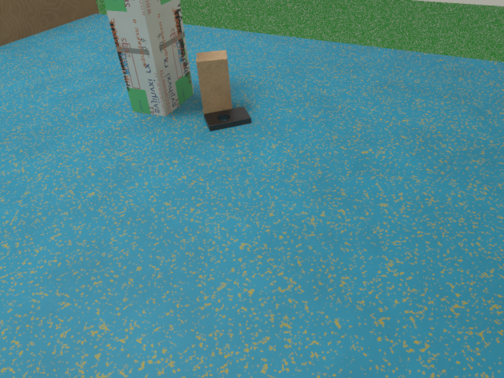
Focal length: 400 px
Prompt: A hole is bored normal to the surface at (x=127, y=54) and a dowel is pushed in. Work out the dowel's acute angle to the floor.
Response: 0 deg

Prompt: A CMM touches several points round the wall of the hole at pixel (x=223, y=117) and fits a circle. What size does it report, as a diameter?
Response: 2 cm

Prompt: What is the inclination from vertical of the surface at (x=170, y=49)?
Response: 0 deg

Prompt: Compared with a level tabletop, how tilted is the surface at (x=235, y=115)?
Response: 0 deg

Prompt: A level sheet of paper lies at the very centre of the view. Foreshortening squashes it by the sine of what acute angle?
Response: 38 deg

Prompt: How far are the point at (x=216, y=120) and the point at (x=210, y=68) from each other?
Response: 7 cm

